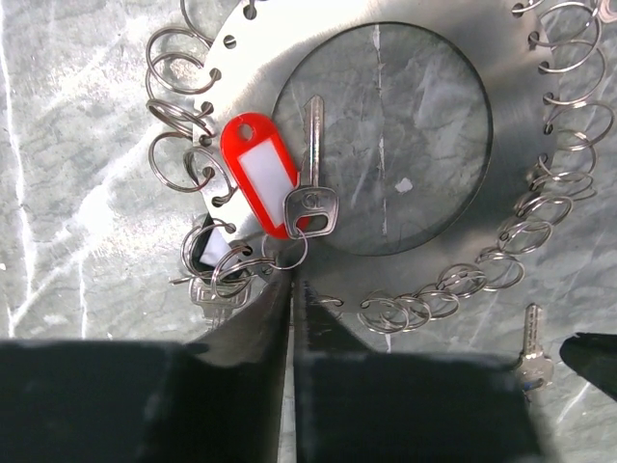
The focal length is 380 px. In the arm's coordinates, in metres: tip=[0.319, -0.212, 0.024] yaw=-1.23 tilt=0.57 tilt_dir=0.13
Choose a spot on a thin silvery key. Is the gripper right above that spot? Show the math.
Thin silvery key: at (311, 200)
Going straight down, the gripper lands at: (290, 269)
Gap right in the image ≈ 0.008 m
Gap up in the image ≈ 0.030 m
Image right, in the arm's axes = (cos(yaw), sin(yaw)) = (cos(-1.23), sin(-1.23)) = (0.334, -0.942)
Image up, in the arm's axes = (-sin(yaw), cos(yaw)) = (0.942, 0.334)
Move = gap right * image right + gap up * image up = 0.008 * (0.334, -0.942) + 0.030 * (0.942, 0.334) = (0.031, 0.002) m
Target = tip + move = (0.319, -0.212) + (0.031, 0.002) = (0.350, -0.210) m
Length of the move = sqrt(0.031^2 + 0.002^2) = 0.031 m
Lined up (within 0.02 m)? 0.031 >= 0.02, so no
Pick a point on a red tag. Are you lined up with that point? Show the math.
Red tag: at (254, 149)
Going straight down, the gripper lands at: (290, 269)
Gap right in the image ≈ -0.013 m
Gap up in the image ≈ 0.050 m
Image right, in the arm's axes = (cos(yaw), sin(yaw)) = (cos(-1.23), sin(-1.23)) = (0.334, -0.942)
Image up, in the arm's axes = (-sin(yaw), cos(yaw)) = (0.942, 0.334)
Move = gap right * image right + gap up * image up = -0.013 * (0.334, -0.942) + 0.050 * (0.942, 0.334) = (0.043, 0.029) m
Target = tip + move = (0.319, -0.212) + (0.043, 0.029) = (0.362, -0.183) m
Length of the move = sqrt(0.043^2 + 0.029^2) = 0.052 m
Lined up (within 0.02 m)? 0.052 >= 0.02, so no
